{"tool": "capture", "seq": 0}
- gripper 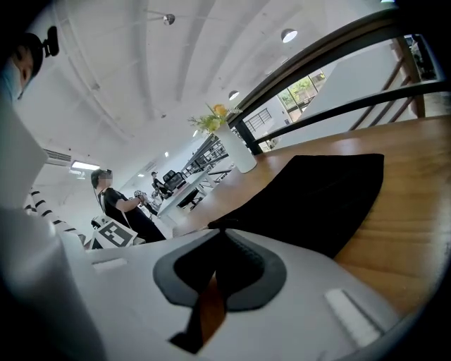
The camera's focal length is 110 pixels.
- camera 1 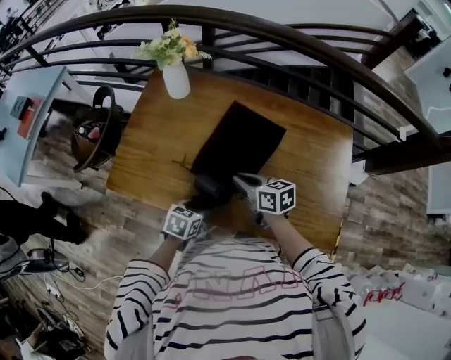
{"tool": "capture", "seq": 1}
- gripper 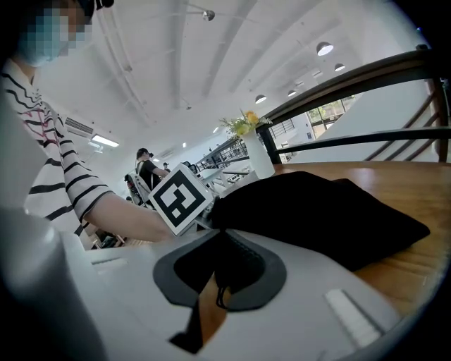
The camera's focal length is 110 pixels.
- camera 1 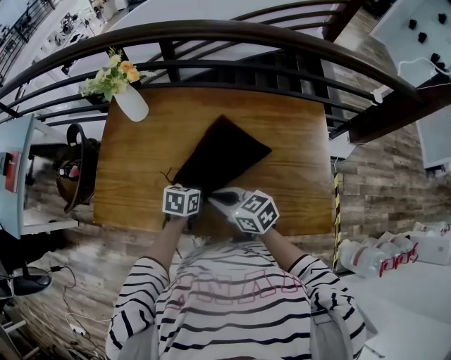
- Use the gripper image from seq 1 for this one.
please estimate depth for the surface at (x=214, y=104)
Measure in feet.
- The surface at (x=214, y=104) is at a depth of 13 ft.
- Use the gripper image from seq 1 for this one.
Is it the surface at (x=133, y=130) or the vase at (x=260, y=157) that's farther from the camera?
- Seen from the camera, of the surface at (x=133, y=130) and the vase at (x=260, y=157) the further one is the surface at (x=133, y=130).
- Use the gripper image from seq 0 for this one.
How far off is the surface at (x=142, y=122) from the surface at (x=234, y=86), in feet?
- The 3D distance between the surface at (x=234, y=86) and the surface at (x=142, y=122) comes to 14 ft.
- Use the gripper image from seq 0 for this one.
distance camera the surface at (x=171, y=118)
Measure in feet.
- Seen from the camera, the surface at (x=171, y=118) lies at a depth of 12 ft.
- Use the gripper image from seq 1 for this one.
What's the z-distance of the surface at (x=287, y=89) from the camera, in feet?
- The surface at (x=287, y=89) appears at a camera distance of 13 ft.
